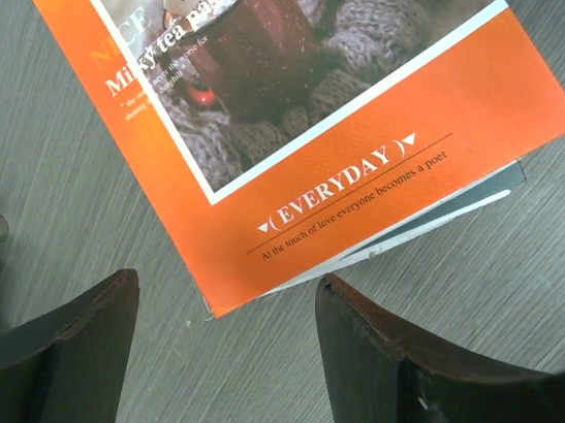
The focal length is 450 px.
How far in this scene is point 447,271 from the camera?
0.252 metres

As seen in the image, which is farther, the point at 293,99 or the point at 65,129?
the point at 65,129

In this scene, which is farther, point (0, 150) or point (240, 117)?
point (0, 150)

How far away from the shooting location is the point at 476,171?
186 millimetres

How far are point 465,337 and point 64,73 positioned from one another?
1.050 ft

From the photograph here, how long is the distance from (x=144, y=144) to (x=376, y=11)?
4.88 inches

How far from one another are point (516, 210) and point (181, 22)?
0.191m

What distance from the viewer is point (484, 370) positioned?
0.072 m

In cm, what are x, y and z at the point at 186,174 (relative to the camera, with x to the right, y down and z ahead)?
(-4.8, -1.8, 22.1)

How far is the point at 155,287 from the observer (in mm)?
314

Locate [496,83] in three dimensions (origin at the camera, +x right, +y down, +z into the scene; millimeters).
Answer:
(80, -48, 179)

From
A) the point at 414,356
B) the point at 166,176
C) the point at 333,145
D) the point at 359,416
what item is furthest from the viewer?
the point at 166,176

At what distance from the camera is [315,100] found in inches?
7.88

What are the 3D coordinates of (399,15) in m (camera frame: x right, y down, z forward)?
(0.046, -0.078, 0.186)

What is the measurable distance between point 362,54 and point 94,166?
21.6 cm

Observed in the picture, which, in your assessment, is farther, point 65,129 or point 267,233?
point 65,129

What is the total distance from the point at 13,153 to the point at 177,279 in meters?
0.178

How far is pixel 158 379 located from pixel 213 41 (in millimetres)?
242

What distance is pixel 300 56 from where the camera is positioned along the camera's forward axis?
0.200m

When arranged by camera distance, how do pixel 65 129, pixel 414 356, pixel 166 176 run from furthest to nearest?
pixel 65 129
pixel 166 176
pixel 414 356

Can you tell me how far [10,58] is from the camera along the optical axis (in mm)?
335

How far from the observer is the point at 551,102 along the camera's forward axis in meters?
0.174

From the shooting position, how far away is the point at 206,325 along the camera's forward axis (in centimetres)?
30.5
